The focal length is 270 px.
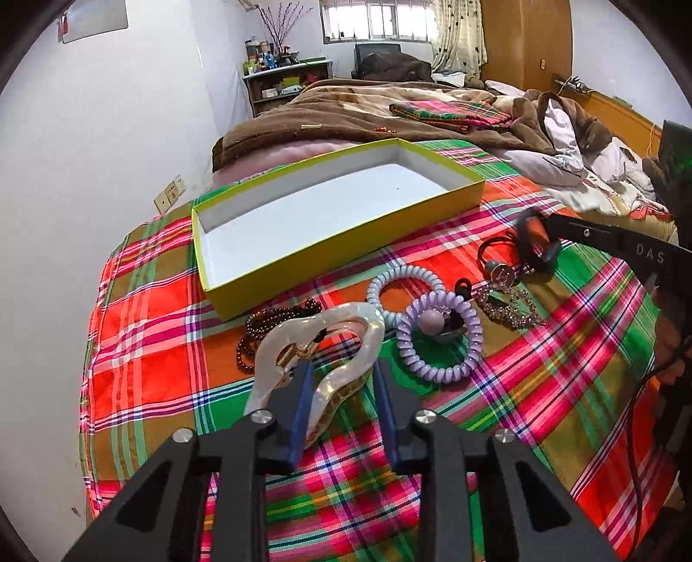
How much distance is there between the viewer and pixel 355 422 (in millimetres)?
133

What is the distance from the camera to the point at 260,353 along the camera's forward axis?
127 mm

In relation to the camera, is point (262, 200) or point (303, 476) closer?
point (303, 476)

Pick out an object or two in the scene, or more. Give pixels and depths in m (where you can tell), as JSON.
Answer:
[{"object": "metal pendant", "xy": [502, 272], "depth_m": 0.175}, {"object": "empty yellow box", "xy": [346, 242], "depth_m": 0.190}, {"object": "brown blanket", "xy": [346, 112], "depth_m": 0.577}, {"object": "sparkly brooch", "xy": [510, 302], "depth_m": 0.170}, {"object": "purple coil tie", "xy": [437, 342]}, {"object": "blue coil tie", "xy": [407, 281]}]

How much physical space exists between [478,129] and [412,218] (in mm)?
610

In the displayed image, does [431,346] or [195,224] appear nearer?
[431,346]

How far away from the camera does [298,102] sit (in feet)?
2.08

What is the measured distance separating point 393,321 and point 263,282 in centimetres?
9.0

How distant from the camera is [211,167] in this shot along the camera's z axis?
132.8 centimetres

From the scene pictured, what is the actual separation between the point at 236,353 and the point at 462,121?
73.3cm

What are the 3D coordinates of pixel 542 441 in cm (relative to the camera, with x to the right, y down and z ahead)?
(11.7, 8.5, 10.5)

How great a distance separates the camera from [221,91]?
1.29 meters

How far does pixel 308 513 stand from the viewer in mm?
102

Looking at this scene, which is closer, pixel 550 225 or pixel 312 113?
pixel 550 225

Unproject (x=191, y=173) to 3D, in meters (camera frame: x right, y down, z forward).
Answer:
(-0.800, -0.657, 1.138)

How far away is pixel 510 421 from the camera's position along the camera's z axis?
118mm

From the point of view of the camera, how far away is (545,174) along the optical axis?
0.47m

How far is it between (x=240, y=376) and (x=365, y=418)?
0.08 metres
